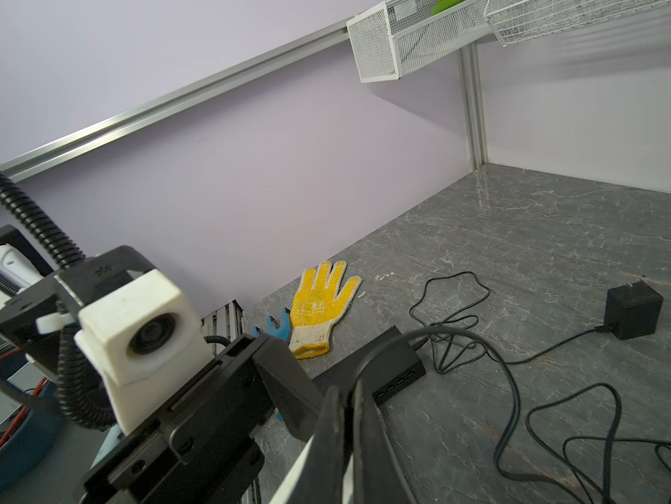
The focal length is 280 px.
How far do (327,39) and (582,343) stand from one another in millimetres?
594

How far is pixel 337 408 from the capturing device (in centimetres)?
8.2

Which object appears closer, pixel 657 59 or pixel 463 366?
pixel 463 366

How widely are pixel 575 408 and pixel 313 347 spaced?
0.319 meters

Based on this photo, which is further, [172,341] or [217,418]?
[217,418]

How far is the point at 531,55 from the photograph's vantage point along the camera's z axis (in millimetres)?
531

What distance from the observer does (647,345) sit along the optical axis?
11.09 inches

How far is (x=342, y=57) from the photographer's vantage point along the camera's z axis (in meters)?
0.560

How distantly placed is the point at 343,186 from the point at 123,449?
580 mm

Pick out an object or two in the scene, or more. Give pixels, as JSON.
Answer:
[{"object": "cable", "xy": [440, 334]}]

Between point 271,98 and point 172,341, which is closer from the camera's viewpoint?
point 172,341

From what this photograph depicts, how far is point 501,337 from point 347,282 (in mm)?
278

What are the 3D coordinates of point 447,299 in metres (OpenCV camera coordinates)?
(0.174, 0.067, 0.432)

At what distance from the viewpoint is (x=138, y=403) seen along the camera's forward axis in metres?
0.143

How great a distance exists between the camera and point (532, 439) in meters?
0.263

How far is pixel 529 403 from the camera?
287 mm

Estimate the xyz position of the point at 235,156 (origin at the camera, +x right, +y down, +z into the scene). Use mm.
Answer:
(-196, -178, 560)

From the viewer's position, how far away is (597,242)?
1.316ft
